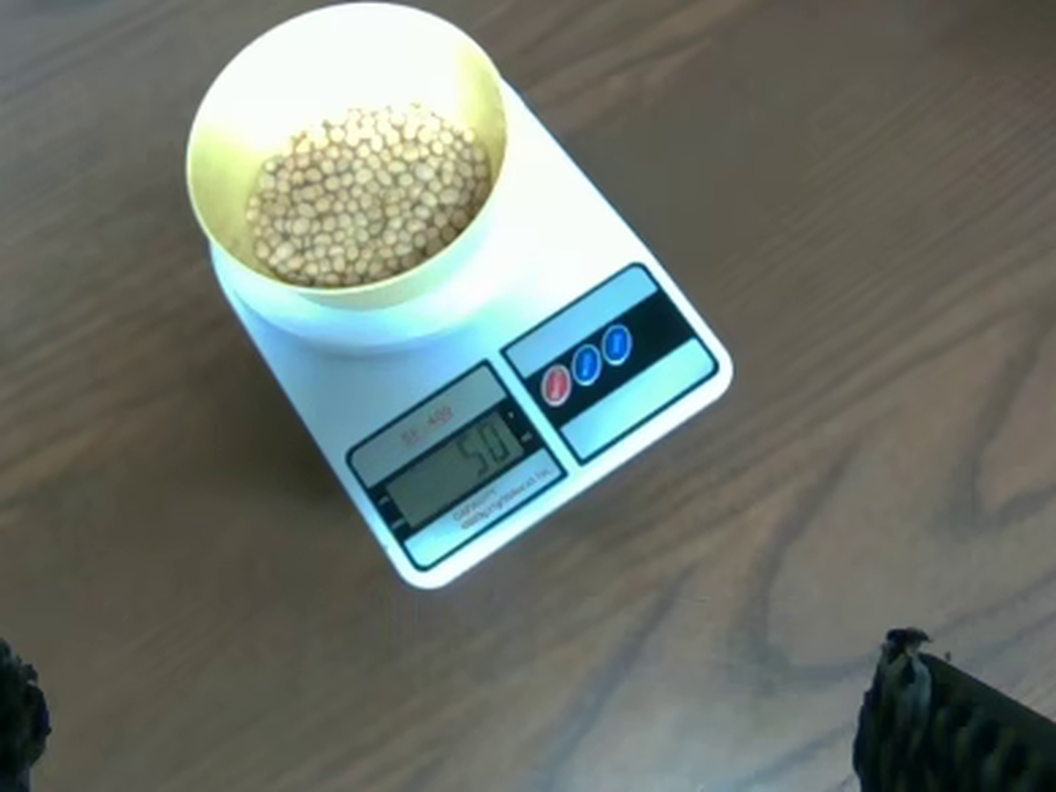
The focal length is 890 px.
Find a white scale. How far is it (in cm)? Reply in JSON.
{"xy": [628, 367], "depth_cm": 34.2}
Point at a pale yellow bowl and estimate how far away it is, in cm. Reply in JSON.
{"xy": [370, 58], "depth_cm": 34.3}
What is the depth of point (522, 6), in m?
0.425
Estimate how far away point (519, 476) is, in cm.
33.4
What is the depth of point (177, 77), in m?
0.436
